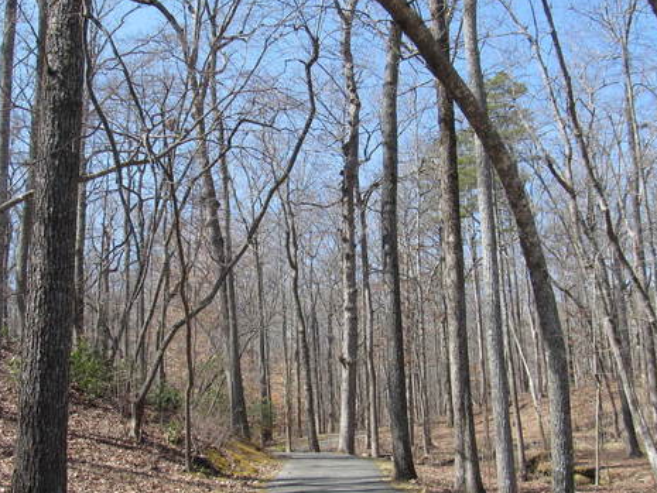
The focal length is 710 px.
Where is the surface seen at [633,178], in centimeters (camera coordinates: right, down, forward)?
(844, -188, 2082)

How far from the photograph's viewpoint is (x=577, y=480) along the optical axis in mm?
20677

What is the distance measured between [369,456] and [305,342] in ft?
16.8

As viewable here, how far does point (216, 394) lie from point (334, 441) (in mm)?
18399

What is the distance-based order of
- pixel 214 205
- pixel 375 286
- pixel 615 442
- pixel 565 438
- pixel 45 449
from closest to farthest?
pixel 45 449
pixel 565 438
pixel 214 205
pixel 615 442
pixel 375 286

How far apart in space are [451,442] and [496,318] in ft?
89.2

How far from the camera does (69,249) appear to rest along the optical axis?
5524 millimetres

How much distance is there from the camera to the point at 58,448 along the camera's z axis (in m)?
5.27

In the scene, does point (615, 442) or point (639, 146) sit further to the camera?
point (615, 442)

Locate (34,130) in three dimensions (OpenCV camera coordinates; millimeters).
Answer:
(-5966, -2354, 13980)

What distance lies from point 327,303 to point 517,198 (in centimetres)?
3649

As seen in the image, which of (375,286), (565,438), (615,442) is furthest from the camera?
(375,286)

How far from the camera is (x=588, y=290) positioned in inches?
1179

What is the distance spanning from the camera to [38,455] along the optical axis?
519cm

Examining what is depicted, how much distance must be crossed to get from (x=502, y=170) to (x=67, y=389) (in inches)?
159

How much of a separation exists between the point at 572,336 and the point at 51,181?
32465mm

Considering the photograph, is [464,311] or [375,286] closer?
[464,311]

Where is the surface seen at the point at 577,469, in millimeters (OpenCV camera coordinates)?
(7162, 6499, 21313)

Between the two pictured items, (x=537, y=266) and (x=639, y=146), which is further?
(x=639, y=146)

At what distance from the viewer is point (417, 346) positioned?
34.7 metres

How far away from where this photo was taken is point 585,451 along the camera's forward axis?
27.8 meters

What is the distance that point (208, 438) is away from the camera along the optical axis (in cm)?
1480

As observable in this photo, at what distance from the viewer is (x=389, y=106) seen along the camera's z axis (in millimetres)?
14813
